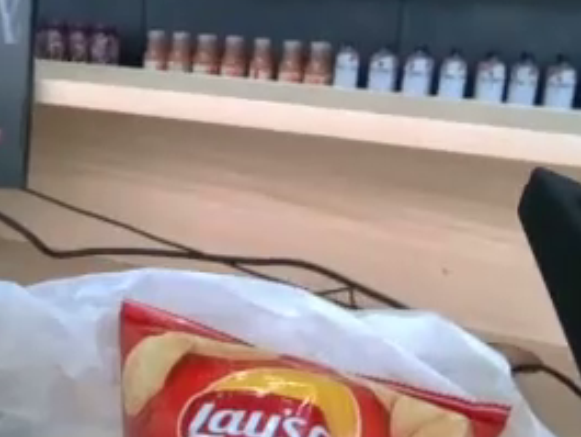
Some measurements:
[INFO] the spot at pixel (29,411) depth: 13 in.
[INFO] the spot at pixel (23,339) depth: 12 in.
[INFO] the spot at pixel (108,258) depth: 25 in.
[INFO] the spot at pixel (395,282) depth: 23 in.
